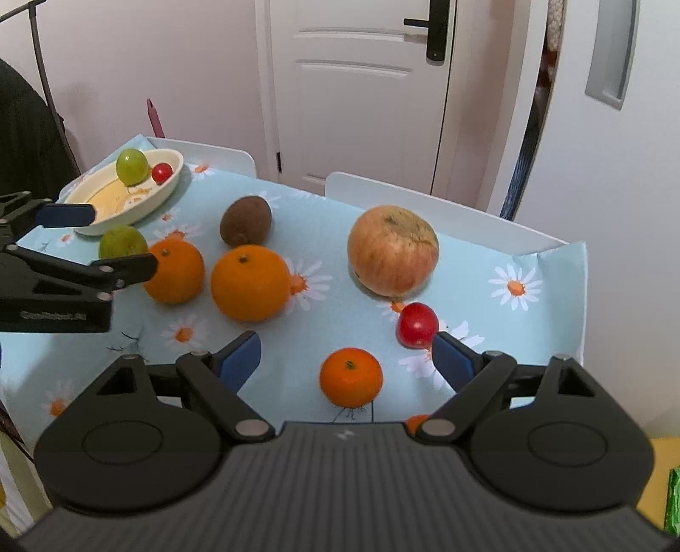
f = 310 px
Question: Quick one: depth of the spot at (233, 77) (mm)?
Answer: 1089

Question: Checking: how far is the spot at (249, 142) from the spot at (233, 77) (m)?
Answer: 0.333

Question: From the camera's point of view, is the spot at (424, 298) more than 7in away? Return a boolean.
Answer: True

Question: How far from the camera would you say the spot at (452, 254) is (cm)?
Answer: 29.1

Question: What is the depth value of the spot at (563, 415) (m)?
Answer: 0.051

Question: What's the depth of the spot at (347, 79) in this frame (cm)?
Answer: 108.3

